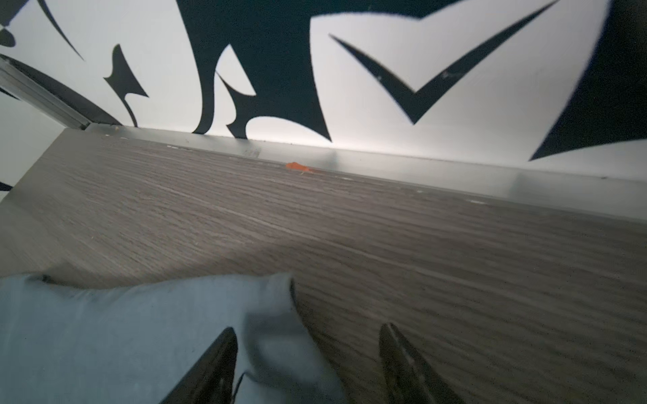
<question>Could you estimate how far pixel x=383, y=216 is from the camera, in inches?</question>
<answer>About 5.1 in.</answer>
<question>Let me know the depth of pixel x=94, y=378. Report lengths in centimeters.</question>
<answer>12.8 cm, roughly.</answer>
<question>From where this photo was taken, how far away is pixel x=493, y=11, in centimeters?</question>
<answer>8.9 cm.</answer>
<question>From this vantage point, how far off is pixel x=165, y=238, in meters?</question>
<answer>Its depth is about 0.179 m.</answer>
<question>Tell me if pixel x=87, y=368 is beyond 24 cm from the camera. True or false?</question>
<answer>false</answer>
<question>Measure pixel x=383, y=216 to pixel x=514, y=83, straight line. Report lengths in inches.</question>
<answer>It comes to 3.3 in.</answer>
